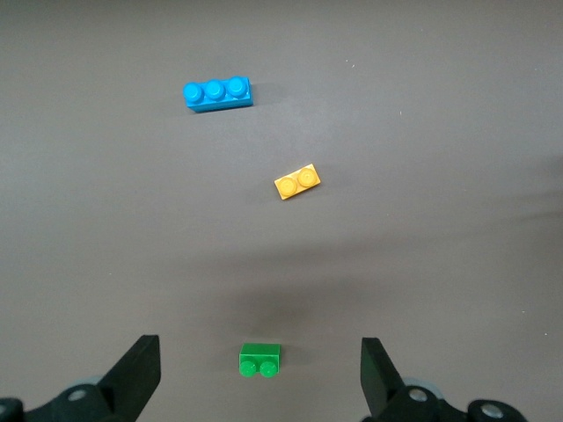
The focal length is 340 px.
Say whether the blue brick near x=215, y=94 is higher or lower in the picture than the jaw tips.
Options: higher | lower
higher

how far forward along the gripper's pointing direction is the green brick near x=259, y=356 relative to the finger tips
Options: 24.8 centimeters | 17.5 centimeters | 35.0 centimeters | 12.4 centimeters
35.0 centimeters

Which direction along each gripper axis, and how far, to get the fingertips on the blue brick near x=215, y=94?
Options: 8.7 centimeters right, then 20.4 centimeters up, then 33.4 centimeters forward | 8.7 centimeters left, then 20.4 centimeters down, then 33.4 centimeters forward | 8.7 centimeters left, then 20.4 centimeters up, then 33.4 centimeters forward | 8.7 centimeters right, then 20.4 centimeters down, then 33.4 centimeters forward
8.7 centimeters left, then 20.4 centimeters up, then 33.4 centimeters forward

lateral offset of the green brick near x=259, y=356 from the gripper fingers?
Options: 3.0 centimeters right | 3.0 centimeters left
3.0 centimeters left

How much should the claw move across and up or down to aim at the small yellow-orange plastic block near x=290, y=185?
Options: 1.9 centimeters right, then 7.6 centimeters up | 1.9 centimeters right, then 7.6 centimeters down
1.9 centimeters right, then 7.6 centimeters up

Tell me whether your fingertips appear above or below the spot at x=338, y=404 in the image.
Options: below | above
above

